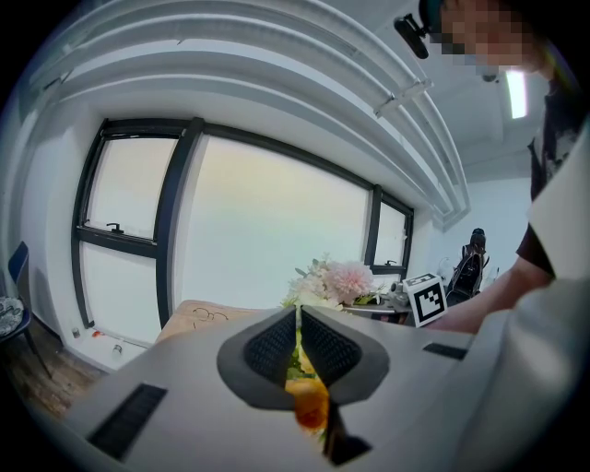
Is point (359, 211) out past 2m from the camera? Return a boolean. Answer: false
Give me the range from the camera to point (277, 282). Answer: approximately 1.03m
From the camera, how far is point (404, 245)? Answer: approximately 1.65m
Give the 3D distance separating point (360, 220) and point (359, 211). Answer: approximately 0.09m
